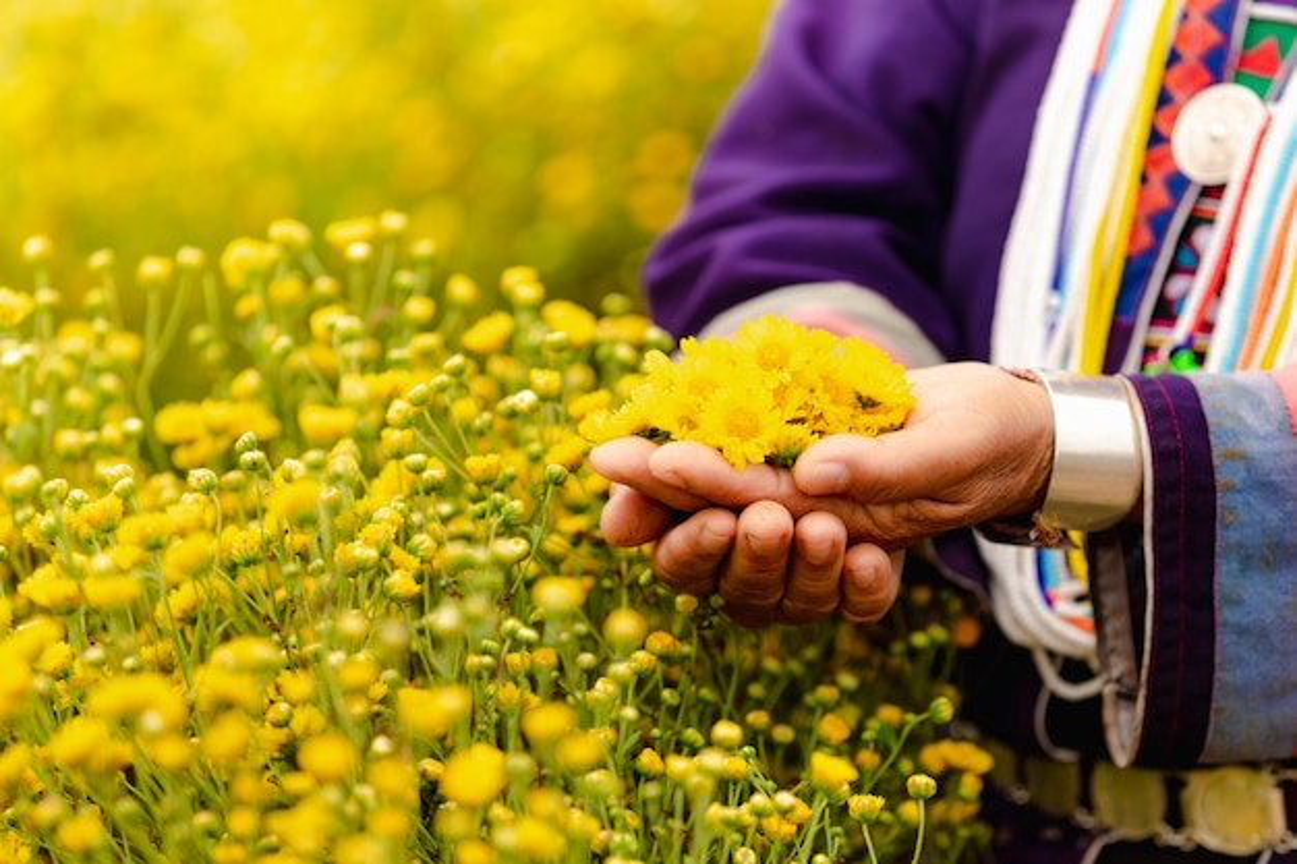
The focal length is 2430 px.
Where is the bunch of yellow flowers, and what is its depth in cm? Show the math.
Position in the image: (761, 394)
Edges: (583, 427), (906, 382)
Span in the image = sqrt((906 - 583)^2 + (427 - 382)^2) = 326 px
Real span ≈ 11.7 cm
Depth = focal length * real span / span in the image = 2430 * 11.7 / 326 = 87.2 cm
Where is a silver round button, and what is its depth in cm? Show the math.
Position in the image: (1215, 131)
Edges: (1188, 177), (1242, 85)
Span in the image = sqrt((1242 - 1188)^2 + (177 - 85)^2) = 107 px
Real span ≈ 4.3 cm
Depth = focal length * real span / span in the image = 2430 * 4.3 / 107 = 97.7 cm
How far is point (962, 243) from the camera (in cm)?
108.6
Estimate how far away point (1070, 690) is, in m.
1.009
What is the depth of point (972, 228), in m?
1.080
